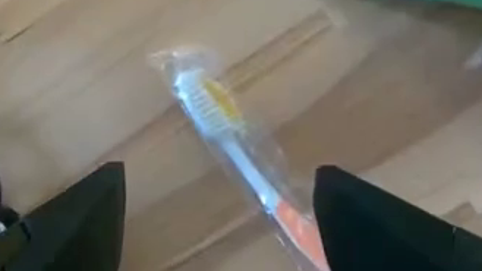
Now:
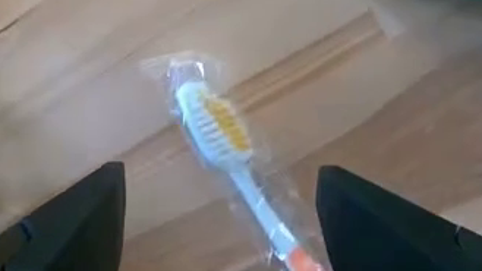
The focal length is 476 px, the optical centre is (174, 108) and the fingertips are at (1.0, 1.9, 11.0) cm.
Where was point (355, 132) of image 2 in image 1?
[319, 102]
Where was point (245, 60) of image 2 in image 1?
[232, 50]
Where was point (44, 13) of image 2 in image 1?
[50, 22]
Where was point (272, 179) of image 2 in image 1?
[260, 144]
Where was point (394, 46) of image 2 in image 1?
[342, 34]
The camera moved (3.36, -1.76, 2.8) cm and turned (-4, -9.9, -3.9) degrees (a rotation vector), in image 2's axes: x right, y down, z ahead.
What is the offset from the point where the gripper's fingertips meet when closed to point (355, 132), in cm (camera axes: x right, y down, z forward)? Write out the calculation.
Match in image 1: (319, 102)
Lens distortion: small
Corrected for the turn = (319, 102) rotated by (4, 9.9, 3.9) degrees = (417, 81)
Shift in x = 417 - 355 = 62 px
Pixels from centre = 417 - 174 = 243 px
Depth = (focal length × move right - pixels from centre × move ahead) / shift = (476 × 3.36 - 243 × 2.8) / 62 = (1599.36 - 680.4) / 62 = 918.96 / 62 = 14.8 cm
Right of the camera = (x - centre x) × depth / focal length = (355 - 174) × 14.8 / 476 = 5.6 cm
Down from the camera = (y - centre y) × depth / focal length = (132 - 108) × 14.8 / 476 = 0.7 cm
Offset = (right, down, depth) - fingertips = (5.6, 0.7, 14.8) - (1.0, 1.9, 11.0) = (4.6, -1.2, 3.8) cm
Is that point where the fingertips would close? no
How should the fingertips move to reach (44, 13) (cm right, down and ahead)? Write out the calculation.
Match in image 1: (50, 22)
Lens distortion: small
Corrected for the turn = (50, 22) rotated by (4, 9.9, 3.9) degrees = (141, -15)
Shift in x = 141 - 44 = 97 px
Pixels from centre = 141 - 174 = -33 px
Depth = (focal length × move right - pixels from centre × move ahead) / shift = (476 × 3.36 - (-33) × 2.8) / 97 = (1599.36 - (-92.4)) / 97 = 1691.76 / 97 = 17.4 cm
Right of the camera = (x - centre x) × depth / focal length = (44 - 174) × 17.4 / 476 = -4.8 cm
Down from the camera = (y - centre y) × depth / focal length = (13 - 108) × 17.4 / 476 = -3.5 cm
Offset = (right, down, depth) - fingertips = (-4.8, -3.5, 17.4) - (1.0, 1.9, 11.0) = (-5.8, -5.4, 6.4) cm
Is that point where the fingertips would close? no
